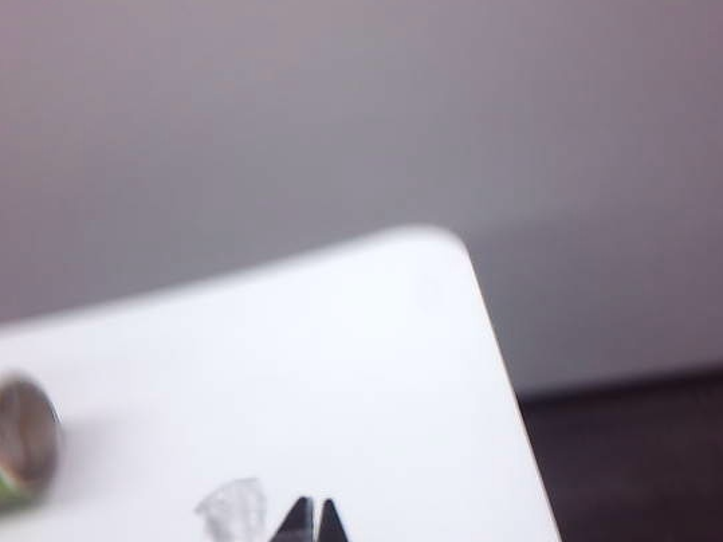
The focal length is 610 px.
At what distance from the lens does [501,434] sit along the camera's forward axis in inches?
12.56

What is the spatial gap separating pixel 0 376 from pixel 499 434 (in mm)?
360

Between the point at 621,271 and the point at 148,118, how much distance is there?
72.4cm

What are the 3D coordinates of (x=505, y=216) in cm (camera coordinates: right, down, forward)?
(20.5, -7.7, 86.6)

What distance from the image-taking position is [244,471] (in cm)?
33.5

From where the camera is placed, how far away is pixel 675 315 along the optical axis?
1.046 metres

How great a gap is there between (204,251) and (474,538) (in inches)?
26.42

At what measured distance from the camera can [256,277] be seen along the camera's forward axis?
482 mm

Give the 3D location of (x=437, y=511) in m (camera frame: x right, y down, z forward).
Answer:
(0.037, 0.115, 0.292)

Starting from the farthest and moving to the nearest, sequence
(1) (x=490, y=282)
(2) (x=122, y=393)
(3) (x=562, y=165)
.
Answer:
(1) (x=490, y=282) > (3) (x=562, y=165) > (2) (x=122, y=393)

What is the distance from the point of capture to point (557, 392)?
3.831ft

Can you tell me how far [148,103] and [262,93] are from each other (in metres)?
0.135

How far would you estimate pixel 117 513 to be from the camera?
331 mm

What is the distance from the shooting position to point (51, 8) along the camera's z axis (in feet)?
2.149

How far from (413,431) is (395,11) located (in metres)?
0.505

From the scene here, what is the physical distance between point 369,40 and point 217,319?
0.399m

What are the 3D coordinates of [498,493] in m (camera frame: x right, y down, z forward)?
(0.066, 0.107, 0.294)

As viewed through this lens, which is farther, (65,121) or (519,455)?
(65,121)

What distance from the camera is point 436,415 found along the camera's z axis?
338mm

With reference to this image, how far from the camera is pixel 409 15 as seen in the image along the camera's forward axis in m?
0.676

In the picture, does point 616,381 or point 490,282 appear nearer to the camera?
point 490,282

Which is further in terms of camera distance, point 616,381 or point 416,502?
point 616,381

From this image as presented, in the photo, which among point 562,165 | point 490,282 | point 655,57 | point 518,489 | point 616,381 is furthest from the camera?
point 616,381
